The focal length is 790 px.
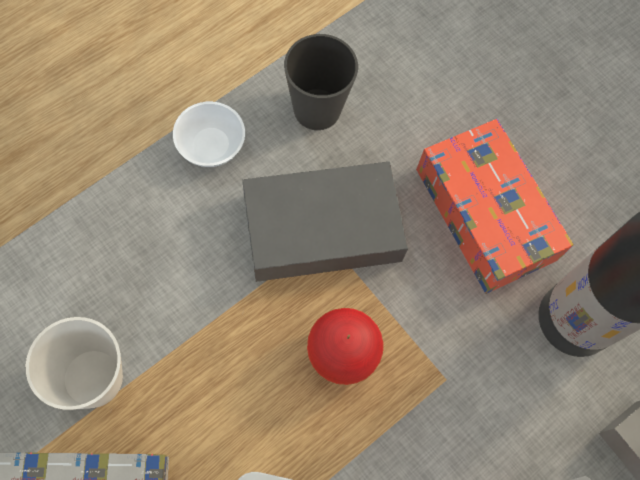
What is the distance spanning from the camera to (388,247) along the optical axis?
34.51 inches

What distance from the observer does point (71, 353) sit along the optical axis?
847mm

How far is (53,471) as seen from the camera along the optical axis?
31.00 inches

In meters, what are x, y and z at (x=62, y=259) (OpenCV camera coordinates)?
(-0.293, 0.022, 0.902)

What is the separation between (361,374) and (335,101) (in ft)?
1.00

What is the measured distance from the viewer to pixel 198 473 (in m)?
0.83

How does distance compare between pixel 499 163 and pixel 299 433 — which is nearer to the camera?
pixel 299 433

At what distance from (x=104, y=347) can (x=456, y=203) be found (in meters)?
0.41

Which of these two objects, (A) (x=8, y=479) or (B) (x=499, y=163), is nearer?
(A) (x=8, y=479)

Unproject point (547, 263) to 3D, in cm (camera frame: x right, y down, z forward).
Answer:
(26.2, 2.7, 91.3)

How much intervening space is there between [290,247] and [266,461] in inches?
9.03

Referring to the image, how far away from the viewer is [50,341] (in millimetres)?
802

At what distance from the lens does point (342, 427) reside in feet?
2.80

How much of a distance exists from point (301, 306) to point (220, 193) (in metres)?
0.17

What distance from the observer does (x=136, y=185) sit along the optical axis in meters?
0.94

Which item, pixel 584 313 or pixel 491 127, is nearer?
pixel 584 313

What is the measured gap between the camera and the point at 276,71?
1.00m
